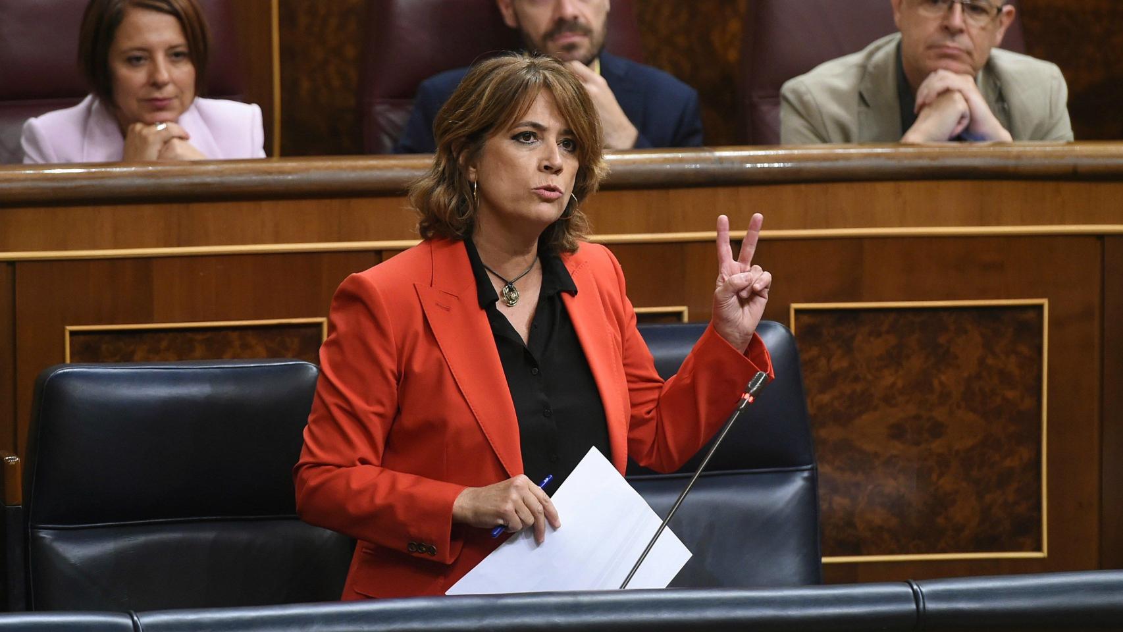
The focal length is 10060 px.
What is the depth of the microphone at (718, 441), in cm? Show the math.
Opposite edges: (765, 373), (620, 585)
Actual size across the line of sight ~ 33.5 cm
Size in the image = sqrt((765 - 620)**2 + (585 - 373)**2) = 257 px
Depth = focal length * actual size / size in the image = 10060 * 33.5 / 257 = 1311.3 cm
